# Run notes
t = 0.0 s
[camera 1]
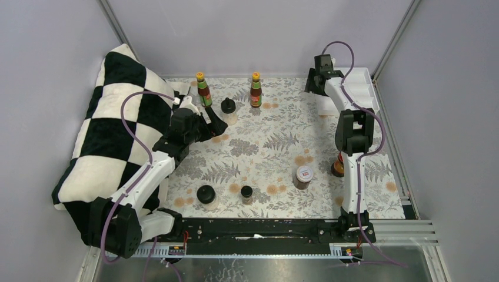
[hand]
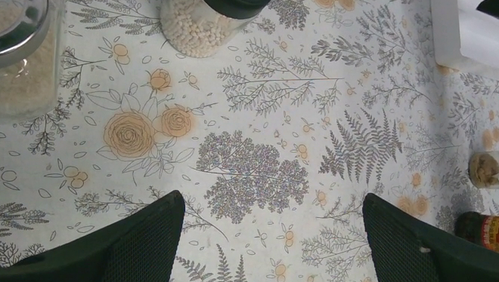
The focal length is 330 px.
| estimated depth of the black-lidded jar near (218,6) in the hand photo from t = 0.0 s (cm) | 23.0 |
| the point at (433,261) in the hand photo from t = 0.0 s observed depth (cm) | 7.8 |
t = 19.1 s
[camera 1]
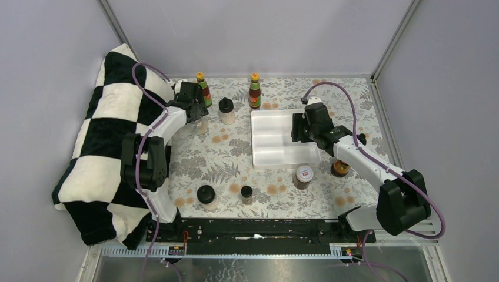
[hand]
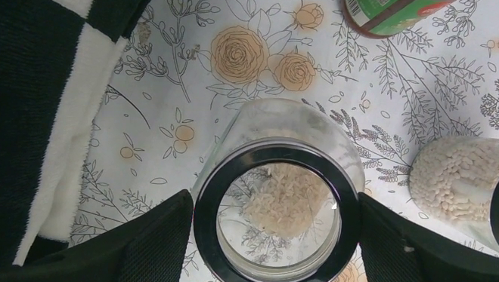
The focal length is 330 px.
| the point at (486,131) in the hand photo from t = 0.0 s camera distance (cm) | 56.3 |
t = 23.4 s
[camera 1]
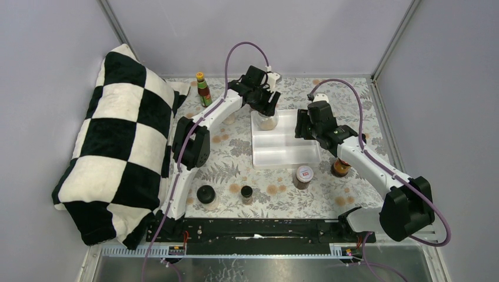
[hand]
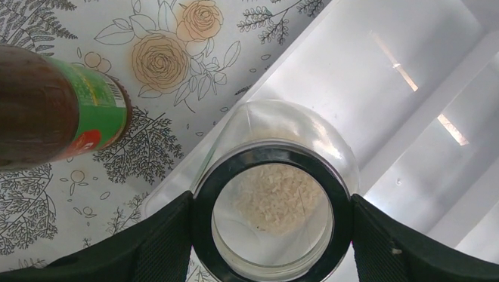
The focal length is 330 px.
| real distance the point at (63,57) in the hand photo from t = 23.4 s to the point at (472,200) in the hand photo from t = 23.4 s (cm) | 31.6 |
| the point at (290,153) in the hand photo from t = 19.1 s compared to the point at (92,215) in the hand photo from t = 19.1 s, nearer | point at (290,153) in the hand photo from t = 19.1 s |
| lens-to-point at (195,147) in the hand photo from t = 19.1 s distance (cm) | 23.3 |
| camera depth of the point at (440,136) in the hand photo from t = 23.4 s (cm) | 24.2 |
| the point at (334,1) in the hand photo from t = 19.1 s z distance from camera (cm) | 22.6 |
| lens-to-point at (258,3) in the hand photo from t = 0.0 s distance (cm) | 23.1 |
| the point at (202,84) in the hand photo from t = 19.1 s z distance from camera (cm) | 23.0 |
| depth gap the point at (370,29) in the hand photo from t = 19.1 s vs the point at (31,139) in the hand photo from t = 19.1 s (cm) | 7.1 |
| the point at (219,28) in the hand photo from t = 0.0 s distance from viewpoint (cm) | 25.8 |
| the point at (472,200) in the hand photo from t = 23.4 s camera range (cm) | 23.9 |
